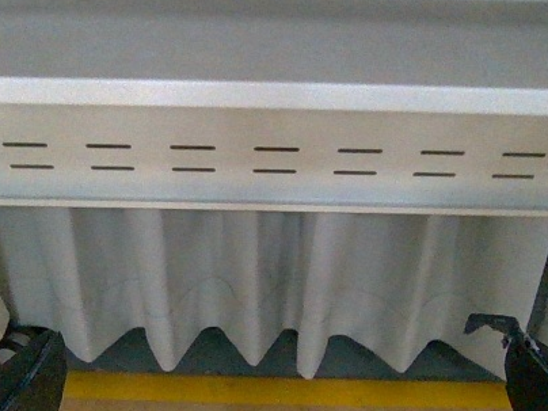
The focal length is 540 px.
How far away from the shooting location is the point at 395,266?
2.588ft

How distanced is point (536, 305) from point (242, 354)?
1.411ft

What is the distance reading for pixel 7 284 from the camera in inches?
29.63

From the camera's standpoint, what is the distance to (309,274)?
2.443 feet

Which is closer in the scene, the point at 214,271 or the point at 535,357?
the point at 535,357

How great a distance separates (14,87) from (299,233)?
451 millimetres

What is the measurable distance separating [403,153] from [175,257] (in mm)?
335

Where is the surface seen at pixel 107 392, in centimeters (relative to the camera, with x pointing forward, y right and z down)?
(79.0, -25.0, 28.3)

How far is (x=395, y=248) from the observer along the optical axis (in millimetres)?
775

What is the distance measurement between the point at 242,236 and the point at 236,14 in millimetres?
302

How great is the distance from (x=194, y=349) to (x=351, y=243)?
0.299m

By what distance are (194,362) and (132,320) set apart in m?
0.121

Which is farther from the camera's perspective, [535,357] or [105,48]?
[105,48]

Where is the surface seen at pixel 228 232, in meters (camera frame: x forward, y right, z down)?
(0.739, -0.063, 0.037)

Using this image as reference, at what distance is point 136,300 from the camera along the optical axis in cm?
79.4

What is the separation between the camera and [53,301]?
2.531 feet

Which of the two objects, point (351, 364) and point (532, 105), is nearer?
point (532, 105)

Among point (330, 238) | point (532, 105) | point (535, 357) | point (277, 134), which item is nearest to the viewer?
point (535, 357)

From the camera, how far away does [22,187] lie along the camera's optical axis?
0.584 metres

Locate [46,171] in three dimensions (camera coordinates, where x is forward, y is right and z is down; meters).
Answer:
(0.575, -0.249, -0.037)

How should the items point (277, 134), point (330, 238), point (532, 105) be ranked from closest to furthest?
point (532, 105)
point (277, 134)
point (330, 238)

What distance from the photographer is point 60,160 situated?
0.569 meters

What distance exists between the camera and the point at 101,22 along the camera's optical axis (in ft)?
1.569
